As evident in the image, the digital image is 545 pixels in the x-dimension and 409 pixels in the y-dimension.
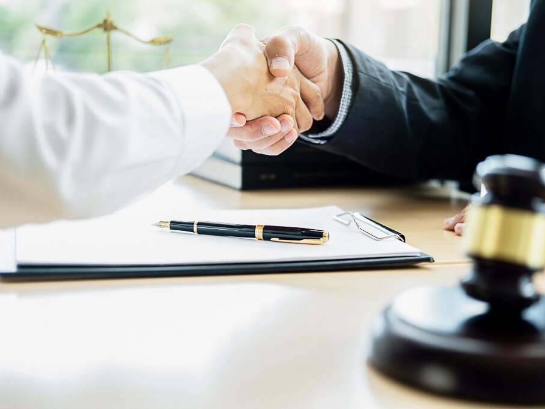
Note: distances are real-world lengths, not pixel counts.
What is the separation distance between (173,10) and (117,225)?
143 inches

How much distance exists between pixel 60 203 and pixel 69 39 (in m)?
2.88

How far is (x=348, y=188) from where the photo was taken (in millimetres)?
1324

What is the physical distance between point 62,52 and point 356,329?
119 inches

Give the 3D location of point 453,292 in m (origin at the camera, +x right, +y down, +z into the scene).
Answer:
(0.13, 0.07, 0.49)

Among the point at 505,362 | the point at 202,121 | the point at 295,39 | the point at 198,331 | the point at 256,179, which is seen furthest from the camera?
the point at 256,179

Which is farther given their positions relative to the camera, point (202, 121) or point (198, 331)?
point (202, 121)

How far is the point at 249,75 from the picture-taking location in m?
0.90

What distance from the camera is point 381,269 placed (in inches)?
28.4

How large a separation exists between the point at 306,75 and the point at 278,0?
3477 millimetres

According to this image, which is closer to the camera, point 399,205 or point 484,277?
point 484,277

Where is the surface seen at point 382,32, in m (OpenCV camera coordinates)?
(0.71, -1.12, 4.27)

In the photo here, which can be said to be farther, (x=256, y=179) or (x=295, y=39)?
(x=256, y=179)

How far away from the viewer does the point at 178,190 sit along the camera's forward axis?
4.13 ft

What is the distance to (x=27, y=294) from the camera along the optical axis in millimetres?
612

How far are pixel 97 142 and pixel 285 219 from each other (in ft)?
1.18

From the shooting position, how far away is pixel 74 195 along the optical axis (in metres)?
0.56

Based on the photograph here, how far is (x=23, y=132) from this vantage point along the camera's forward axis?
0.51 metres

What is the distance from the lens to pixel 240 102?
905mm

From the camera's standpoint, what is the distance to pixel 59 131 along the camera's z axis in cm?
54

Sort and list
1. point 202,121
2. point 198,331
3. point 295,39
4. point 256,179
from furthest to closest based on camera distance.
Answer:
point 256,179 → point 295,39 → point 202,121 → point 198,331

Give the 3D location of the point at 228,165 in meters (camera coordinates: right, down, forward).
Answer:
(-0.09, -0.08, 1.30)

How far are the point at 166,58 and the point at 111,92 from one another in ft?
3.30
